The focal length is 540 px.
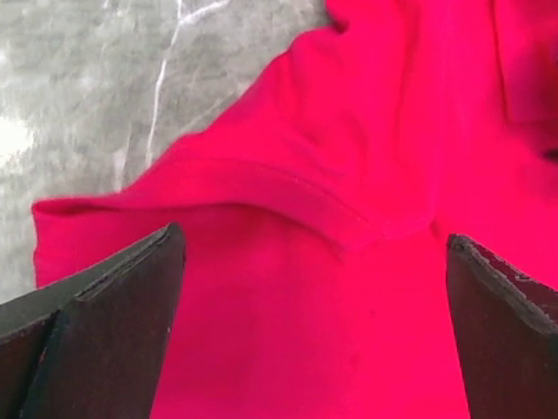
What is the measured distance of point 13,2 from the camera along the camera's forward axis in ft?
0.802

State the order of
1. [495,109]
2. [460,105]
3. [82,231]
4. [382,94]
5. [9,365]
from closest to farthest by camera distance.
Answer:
1. [9,365]
2. [82,231]
3. [382,94]
4. [460,105]
5. [495,109]

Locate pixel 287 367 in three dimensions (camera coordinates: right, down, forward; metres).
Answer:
(0.005, 0.083, 0.293)

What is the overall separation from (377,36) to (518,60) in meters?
0.147

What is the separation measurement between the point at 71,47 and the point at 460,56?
0.225 metres

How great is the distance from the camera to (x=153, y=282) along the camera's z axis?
0.423ft

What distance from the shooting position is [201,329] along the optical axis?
276mm

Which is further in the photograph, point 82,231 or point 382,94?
point 382,94

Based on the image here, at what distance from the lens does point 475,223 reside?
336mm

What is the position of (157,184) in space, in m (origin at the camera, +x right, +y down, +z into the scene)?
(-0.052, -0.011, 0.240)

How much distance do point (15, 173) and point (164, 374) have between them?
11.4cm

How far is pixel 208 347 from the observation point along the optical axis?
0.909 feet

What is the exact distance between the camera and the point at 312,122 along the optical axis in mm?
259

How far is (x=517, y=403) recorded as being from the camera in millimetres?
90

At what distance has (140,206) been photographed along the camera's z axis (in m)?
0.238

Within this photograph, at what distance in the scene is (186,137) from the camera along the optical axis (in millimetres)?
246

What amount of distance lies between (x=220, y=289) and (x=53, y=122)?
0.111 m

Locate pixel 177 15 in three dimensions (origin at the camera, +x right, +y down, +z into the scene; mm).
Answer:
(-50, -97, 272)

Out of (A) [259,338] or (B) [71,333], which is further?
(A) [259,338]

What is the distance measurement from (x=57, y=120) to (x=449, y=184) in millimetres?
215

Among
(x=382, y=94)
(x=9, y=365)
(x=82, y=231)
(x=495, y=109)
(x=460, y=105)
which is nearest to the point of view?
(x=9, y=365)

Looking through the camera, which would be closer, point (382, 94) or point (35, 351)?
point (35, 351)
